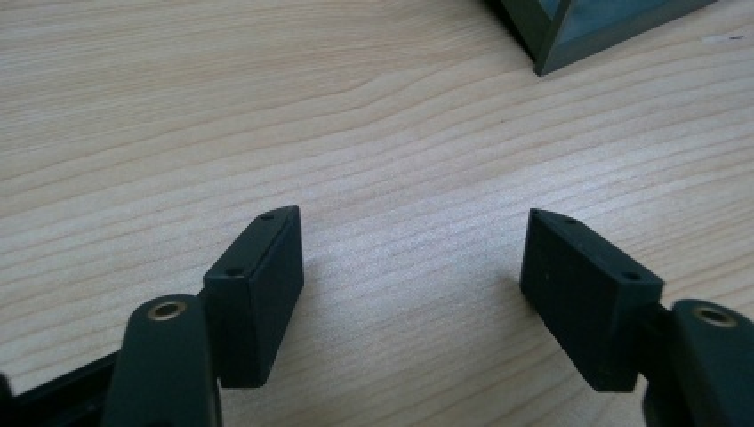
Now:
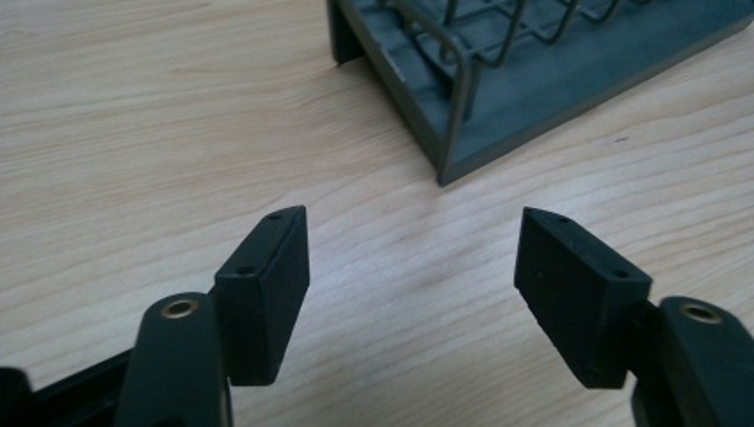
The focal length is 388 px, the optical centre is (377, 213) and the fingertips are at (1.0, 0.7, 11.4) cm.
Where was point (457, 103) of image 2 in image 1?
out of view
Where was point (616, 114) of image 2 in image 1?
[728, 14]
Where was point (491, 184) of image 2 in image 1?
[594, 75]
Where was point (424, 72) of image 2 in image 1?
out of view
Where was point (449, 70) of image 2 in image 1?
out of view
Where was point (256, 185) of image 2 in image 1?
[345, 68]
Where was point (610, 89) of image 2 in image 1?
out of view
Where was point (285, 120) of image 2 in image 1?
[368, 11]
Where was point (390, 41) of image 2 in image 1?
out of view
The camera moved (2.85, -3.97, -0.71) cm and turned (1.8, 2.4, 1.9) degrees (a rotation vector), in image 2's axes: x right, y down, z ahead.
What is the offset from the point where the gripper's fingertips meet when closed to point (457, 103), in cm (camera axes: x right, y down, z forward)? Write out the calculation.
Same point in image 1: out of view, so can't triangulate
Depth ≈ 13.1 cm
Right of the camera = (x − centre x) × depth / focal length = (457 − 377) × 13.1 / 388 = 2.7 cm
Down from the camera = (y − centre y) × depth / focal length = (103 − 213) × 13.1 / 388 = -3.7 cm
Offset = (right, down, depth) − fingertips = (2.7, -3.7, 13.1) − (1.0, 0.7, 11.4) = (1.7, -4.4, 1.7) cm
Would closing now pinch that exact spot? no
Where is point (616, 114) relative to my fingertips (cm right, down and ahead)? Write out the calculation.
Same point in image 1: (728, 14)
Lens distortion: small
Without the rotation = (728, 14) rotated by (-1.8, -2.4, -1.9) degrees = (688, 25)
Disparity in y = 25 − 114 = -89 px
Pixels from centre = 25 − 213 = -188 px
Depth = (focal length × move down − pixels from centre × move ahead) / disparity = (388 × (-3.97) − (-188) × (-0.71)) / (-89) = (-1540.36 − 133.48) / (-89) = -1673.84 / (-89) = 18.8 cm
Right of the camera ≈ 11.7 cm
Down from the camera ≈ -4.9 cm
Offset = (right, down, depth) − fingertips = (11.7, -4.9, 18.8) − (1.0, 0.7, 11.4) = (10.7, -5.6, 7.4) cm
Would closing now pinch that exact spot? no
